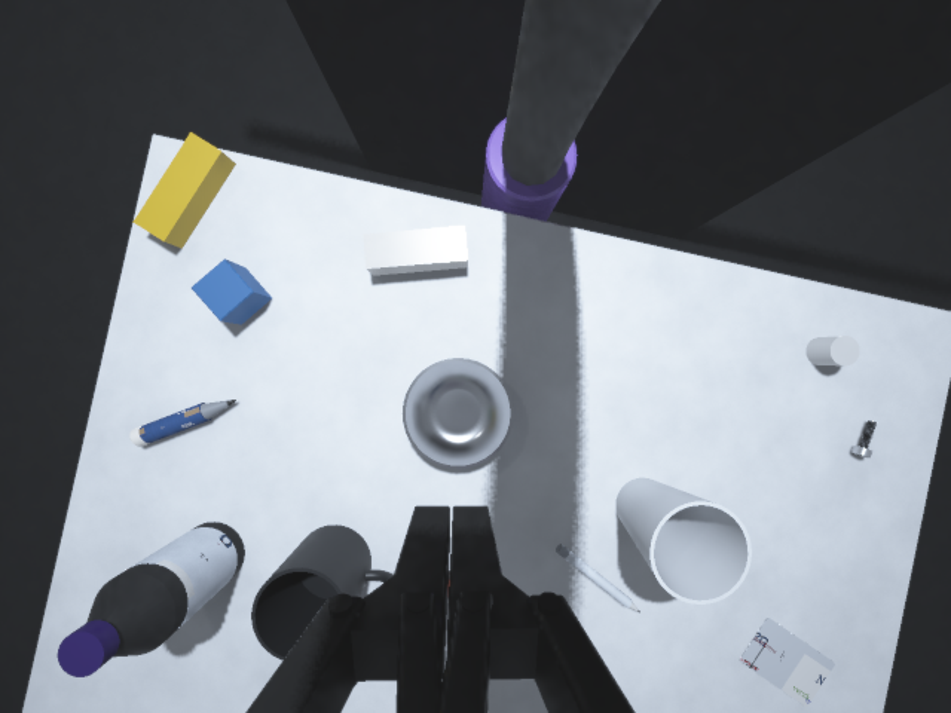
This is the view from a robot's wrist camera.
Q: Give the horizontal offset in the image from the fingertips to the block at (415, 250).
A: Around 0.043 meters to the left.
Q: gap between jaw tips and the marker at (177, 422)?
A: The gap is 0.410 meters.
Q: what correction lines the end effector up with the pen at (596, 577)? horizontal and vertical
A: 0.133 meters to the right and 0.255 meters down should do it.
Q: Does the direction the gripper faces take it within 0.05 meters of the bowl at (458, 413)?
A: Nope.
Q: what's the forward distance to the block at (231, 293) from the fingertips along the approach axis
A: Roughly 0.302 meters ahead of the tips.
Q: To reach the bottle at (153, 597), how far do I go left or right, up or down, forward or back?
A: 0.230 meters to the left, 0.185 meters down and 0.164 meters forward, relative to the hand.
